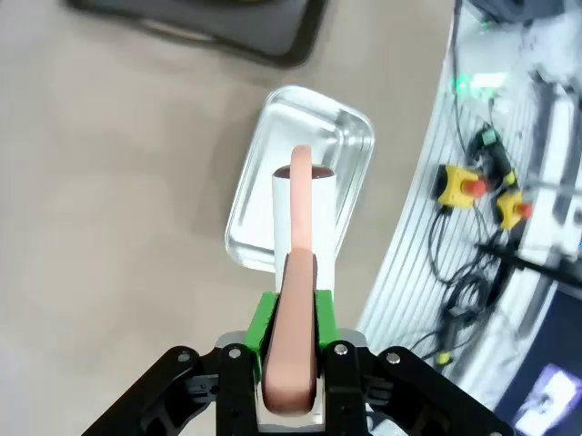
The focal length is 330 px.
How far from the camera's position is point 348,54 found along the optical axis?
36.8 cm

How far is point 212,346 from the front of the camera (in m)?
0.397

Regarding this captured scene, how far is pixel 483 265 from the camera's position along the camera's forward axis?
76.1 centimetres

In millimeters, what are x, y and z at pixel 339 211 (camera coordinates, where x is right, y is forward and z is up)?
(56, 372, 13)

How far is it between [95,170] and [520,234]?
99.4 cm

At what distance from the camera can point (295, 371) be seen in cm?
10.3

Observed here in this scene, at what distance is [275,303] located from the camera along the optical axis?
14.1cm

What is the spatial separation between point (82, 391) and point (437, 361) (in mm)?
800

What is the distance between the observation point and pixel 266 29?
0.325 metres

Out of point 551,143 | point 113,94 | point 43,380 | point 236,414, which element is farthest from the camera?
point 551,143

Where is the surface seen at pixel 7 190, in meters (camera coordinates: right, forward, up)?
(-0.312, 0.267, 0.036)

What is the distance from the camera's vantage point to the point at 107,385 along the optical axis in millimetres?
356

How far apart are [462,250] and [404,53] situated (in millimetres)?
520

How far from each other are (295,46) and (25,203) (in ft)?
1.145

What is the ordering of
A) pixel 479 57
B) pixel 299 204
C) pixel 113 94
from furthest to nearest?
pixel 479 57 > pixel 113 94 > pixel 299 204

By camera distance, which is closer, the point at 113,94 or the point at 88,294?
the point at 113,94

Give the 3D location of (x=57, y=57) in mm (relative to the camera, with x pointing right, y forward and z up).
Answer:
(-247, 256, 176)

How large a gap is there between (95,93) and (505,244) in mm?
957

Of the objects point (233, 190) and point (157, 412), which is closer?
point (157, 412)

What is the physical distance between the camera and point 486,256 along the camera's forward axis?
2.488 ft

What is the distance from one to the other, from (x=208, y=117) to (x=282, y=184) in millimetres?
181

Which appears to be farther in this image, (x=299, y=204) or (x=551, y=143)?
(x=551, y=143)

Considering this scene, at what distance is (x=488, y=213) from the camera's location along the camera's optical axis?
0.739 m
